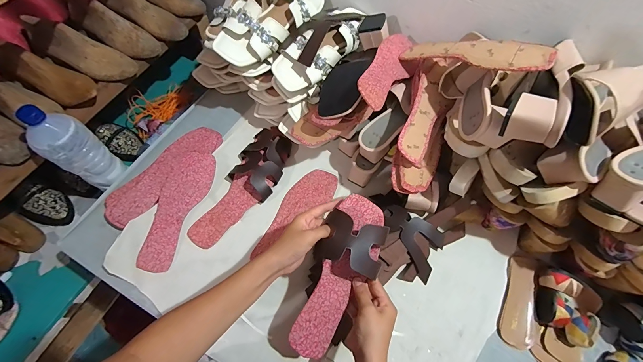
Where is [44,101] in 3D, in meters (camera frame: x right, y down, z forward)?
(-0.578, -0.167, 0.612)

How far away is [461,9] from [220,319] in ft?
2.092

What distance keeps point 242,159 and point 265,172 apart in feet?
0.230

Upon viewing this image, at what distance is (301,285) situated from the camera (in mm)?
544

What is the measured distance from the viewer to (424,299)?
21.76 inches

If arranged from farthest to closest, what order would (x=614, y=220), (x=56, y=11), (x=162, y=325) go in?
1. (x=56, y=11)
2. (x=614, y=220)
3. (x=162, y=325)

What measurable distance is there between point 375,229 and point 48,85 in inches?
27.15

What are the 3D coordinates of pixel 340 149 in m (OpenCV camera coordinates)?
(0.044, -0.073, 0.678)

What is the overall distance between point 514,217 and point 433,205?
0.143 m

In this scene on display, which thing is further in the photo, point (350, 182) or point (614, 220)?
point (350, 182)

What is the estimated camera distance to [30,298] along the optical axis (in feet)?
2.122

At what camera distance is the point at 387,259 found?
0.534m

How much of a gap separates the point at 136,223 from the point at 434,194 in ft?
1.887

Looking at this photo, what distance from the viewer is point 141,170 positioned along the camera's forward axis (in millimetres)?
622

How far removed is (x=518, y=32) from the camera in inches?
20.18

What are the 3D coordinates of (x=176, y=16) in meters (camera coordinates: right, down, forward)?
(-0.360, -0.408, 0.728)

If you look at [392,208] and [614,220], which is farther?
[392,208]

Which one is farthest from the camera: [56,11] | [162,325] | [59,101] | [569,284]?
[56,11]

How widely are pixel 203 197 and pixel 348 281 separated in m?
0.341

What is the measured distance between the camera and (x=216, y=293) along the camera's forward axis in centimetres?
38.2

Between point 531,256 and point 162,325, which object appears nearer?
point 162,325

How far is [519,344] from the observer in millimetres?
524

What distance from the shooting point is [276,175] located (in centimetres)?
62.4
